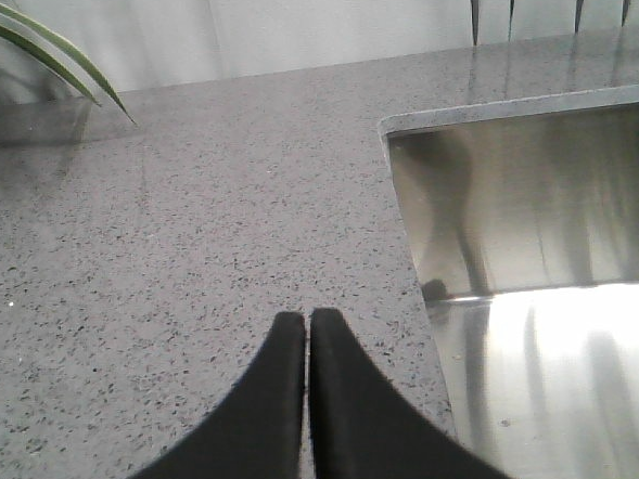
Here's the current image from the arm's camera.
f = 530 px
So how far away from us is pixel column 356, row 134 in this picture?
A) 28 cm
B) 42 cm
C) 64 cm
D) 18 cm
B)
From where this photo was taken, how far away is pixel column 205, row 189?
A) 21 cm
B) 37 cm
B)
At what distance from the camera does pixel column 213, row 465 appear?
A) 10 cm
B) 6 cm
C) 2 cm
D) 4 cm
B)
nearer the camera? pixel column 315, row 432 or pixel column 507, row 359
A) pixel column 507, row 359
B) pixel column 315, row 432
B)
Can you estimate how far pixel column 238, row 7 is from pixel column 356, row 134?
A) 24 cm
B) 38 cm
A)
between pixel column 183, row 234 and pixel column 238, row 7 which is further from camera
A) pixel column 183, row 234
B) pixel column 238, row 7
B)
